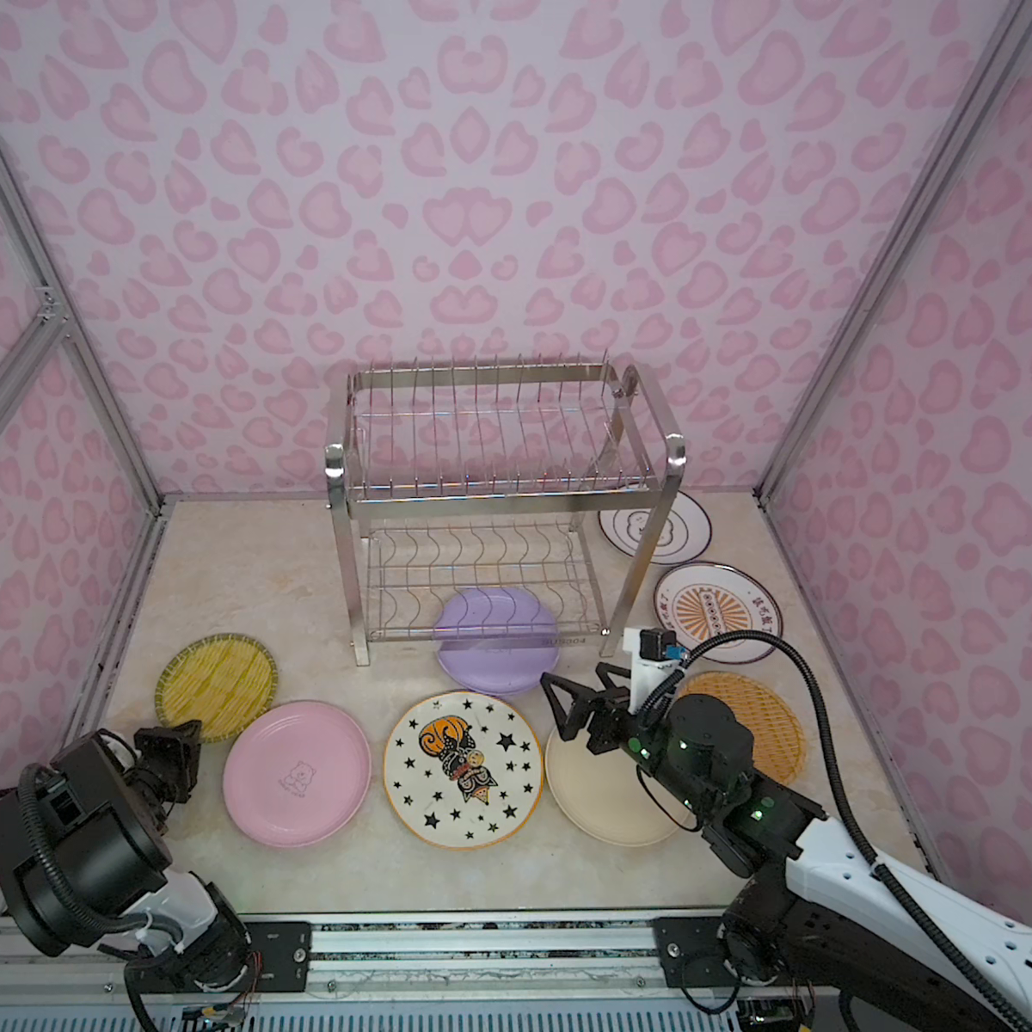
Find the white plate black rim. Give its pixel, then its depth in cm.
(687, 531), 116.2 cm
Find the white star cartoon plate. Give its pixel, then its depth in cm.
(463, 769), 88.6 cm
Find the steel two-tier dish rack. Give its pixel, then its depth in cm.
(476, 474), 124.3 cm
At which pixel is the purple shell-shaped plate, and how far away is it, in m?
(494, 638), 1.035 m
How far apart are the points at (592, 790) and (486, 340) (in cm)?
68.7
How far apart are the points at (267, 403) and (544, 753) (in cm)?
72.2
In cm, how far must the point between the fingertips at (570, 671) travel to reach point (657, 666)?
13.2
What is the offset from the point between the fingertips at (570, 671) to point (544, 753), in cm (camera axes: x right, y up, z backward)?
-1.4, -13.0, -9.4
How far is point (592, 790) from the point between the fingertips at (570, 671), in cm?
19.5
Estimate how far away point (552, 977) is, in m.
0.736
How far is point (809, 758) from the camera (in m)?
0.896
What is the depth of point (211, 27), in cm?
73.3
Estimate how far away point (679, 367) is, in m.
1.068
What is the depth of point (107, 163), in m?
0.823
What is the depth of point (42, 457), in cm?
94.1
